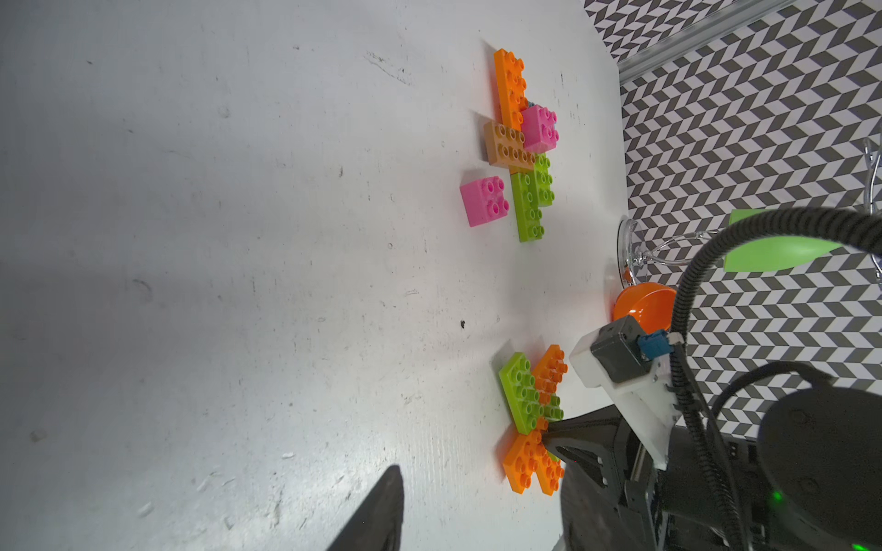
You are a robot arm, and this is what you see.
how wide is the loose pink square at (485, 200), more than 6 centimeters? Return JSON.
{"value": false}

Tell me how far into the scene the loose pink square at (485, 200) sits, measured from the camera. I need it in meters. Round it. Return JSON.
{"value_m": 0.25}

